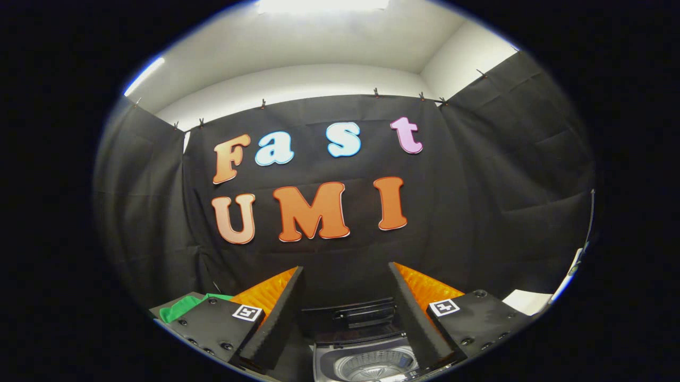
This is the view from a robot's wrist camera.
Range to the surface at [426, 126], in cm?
103.0 centimeters

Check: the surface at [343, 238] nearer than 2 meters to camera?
yes

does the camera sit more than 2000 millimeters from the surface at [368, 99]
no

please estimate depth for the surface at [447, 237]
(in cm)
85.4 centimeters

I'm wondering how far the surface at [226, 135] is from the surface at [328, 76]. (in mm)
1074 millimeters

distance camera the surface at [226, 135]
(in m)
0.967 meters

